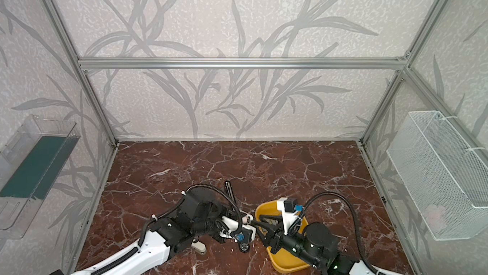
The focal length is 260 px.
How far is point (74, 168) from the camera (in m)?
0.979
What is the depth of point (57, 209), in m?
0.886
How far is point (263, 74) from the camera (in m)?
1.025
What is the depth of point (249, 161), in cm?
116.4
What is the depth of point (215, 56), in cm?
96.5
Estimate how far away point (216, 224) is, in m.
0.675
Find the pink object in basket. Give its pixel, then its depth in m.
(435, 213), 0.750 m
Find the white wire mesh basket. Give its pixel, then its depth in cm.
(448, 197), 79.4 cm
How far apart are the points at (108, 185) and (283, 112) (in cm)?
80.5
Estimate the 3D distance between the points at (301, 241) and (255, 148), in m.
0.604
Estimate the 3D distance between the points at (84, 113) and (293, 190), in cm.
88.8
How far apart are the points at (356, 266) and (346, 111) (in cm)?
77.5
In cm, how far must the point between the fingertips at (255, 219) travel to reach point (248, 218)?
2.1
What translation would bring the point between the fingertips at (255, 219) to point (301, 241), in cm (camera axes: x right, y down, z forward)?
10.6, 3.7, -9.5
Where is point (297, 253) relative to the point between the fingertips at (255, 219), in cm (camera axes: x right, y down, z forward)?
9.8, 7.1, -8.4
